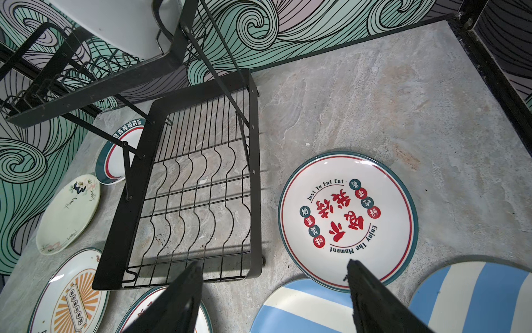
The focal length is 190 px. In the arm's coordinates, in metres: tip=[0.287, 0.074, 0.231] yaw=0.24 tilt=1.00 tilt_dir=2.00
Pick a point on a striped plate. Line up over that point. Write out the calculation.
Striped plate: pixel (475, 296)
Going straight down, the gripper lands at: (312, 275)
Gap right in the image ≈ 0.192 m
Gap up in the image ≈ -0.019 m
Image right, in the arm's axes = (cos(yaw), sin(yaw)) = (cos(0.24), sin(0.24)) = (0.971, 0.238)
Image up, in the arm's axes = (-sin(yaw), cos(yaw)) = (-0.238, 0.971)
Move = gap right × image right + gap up × image up = 0.192 × (0.971, 0.238) + (-0.019) × (-0.238, 0.971) = (0.191, 0.027) m
Goal = tip + move = (0.287, 0.074) + (0.191, 0.027) = (0.478, 0.101) m
Distance to move = √(0.191² + 0.027²) = 0.193 m
Lined up before the move (within 0.02 m)? 0.193 ≥ 0.02, so no
